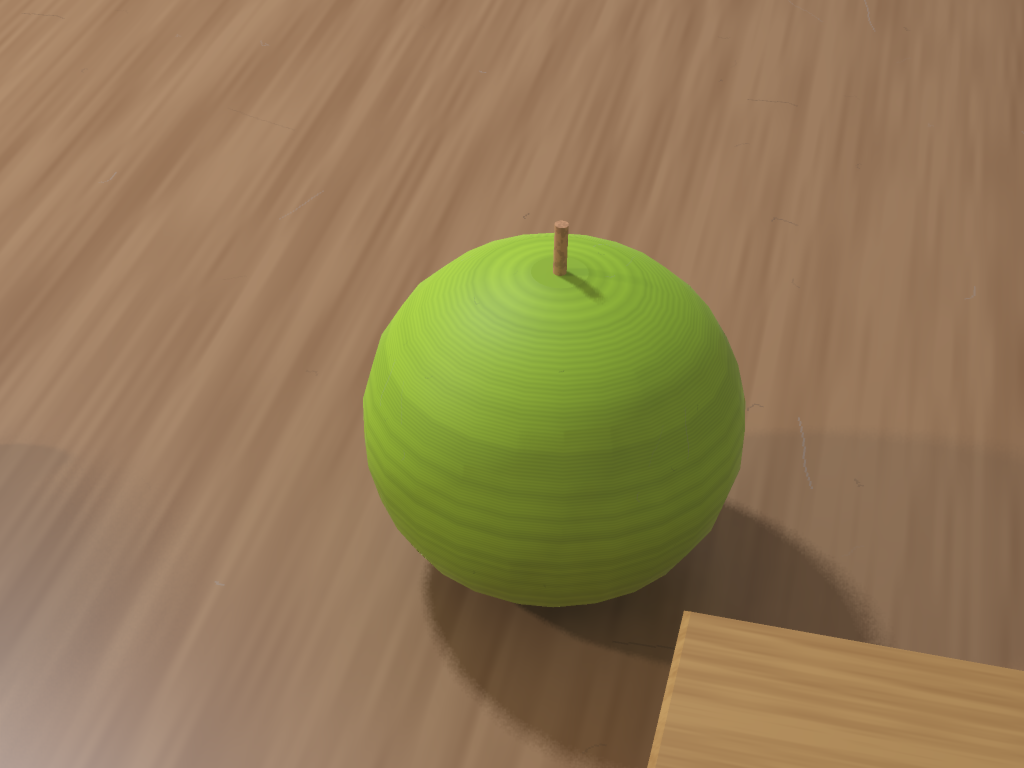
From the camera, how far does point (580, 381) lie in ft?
1.021

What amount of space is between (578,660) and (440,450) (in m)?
0.054

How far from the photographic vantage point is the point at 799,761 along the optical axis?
0.271 metres

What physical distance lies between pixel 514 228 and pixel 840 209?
0.286 ft

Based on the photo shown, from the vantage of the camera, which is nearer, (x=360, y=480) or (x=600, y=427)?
(x=600, y=427)

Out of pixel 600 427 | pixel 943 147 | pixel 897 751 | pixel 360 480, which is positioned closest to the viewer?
pixel 897 751

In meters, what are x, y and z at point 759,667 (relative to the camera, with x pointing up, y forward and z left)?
(-0.045, 0.287, -0.040)

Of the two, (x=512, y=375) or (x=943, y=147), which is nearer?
(x=512, y=375)

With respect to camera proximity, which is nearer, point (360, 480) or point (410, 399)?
point (410, 399)

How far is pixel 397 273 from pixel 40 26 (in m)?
0.179

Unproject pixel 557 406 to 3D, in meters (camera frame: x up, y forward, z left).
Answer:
(-0.004, 0.310, -0.008)

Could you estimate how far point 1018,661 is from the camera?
1.127 feet

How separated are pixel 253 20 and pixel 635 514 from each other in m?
0.297

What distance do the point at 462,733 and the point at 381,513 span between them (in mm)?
63

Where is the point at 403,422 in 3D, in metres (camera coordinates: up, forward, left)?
(-0.007, 0.322, 0.019)

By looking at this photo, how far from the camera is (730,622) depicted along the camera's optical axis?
0.295 meters

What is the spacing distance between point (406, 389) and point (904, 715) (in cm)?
10.4

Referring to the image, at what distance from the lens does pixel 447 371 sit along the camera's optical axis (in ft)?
1.041

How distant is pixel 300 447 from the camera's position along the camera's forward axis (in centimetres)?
39.2

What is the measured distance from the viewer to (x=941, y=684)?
28.5cm

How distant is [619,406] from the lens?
312 millimetres

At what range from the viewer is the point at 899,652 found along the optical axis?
0.290 m

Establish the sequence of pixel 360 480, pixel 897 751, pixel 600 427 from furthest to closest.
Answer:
pixel 360 480 → pixel 600 427 → pixel 897 751
